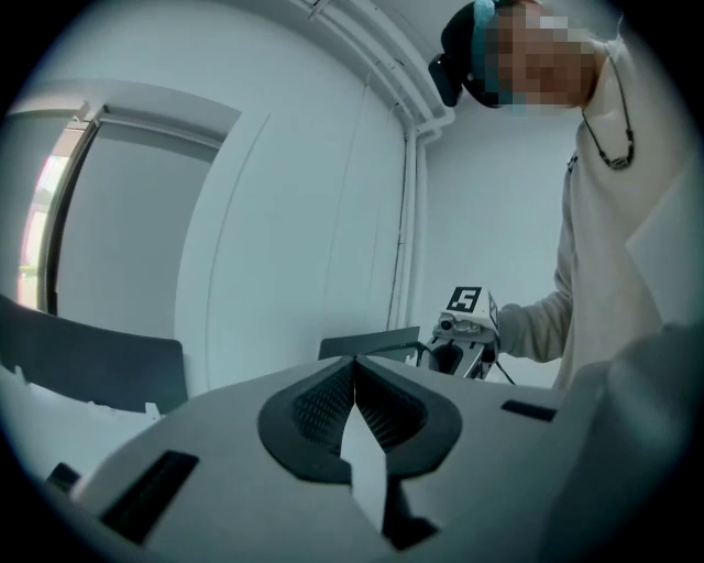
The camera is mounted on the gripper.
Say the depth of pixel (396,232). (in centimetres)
110.5
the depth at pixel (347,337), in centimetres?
66.0
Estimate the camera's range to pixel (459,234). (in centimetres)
103.1
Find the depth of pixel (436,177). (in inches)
46.4
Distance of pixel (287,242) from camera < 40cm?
Nope
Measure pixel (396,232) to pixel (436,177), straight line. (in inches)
26.3
